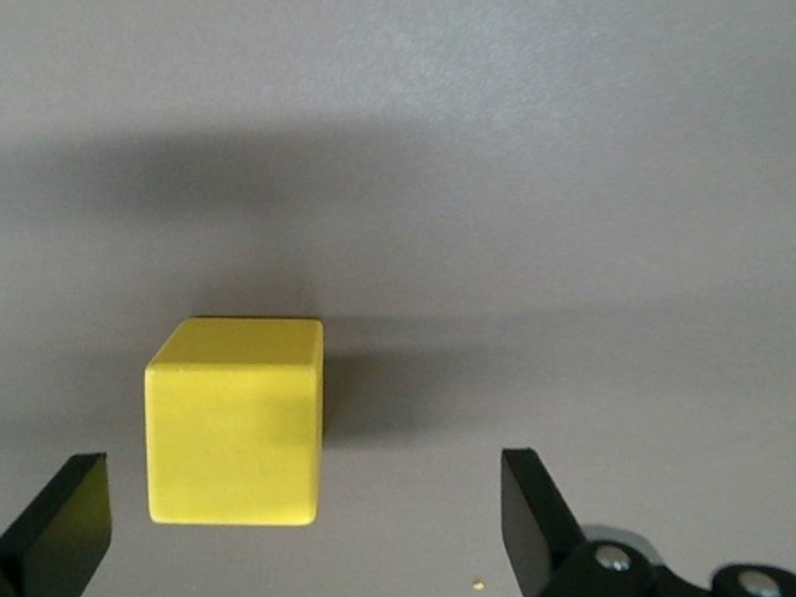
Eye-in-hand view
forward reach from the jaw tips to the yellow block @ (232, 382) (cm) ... 3
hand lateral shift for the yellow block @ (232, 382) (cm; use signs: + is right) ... -2
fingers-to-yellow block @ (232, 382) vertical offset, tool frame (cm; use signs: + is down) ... -1
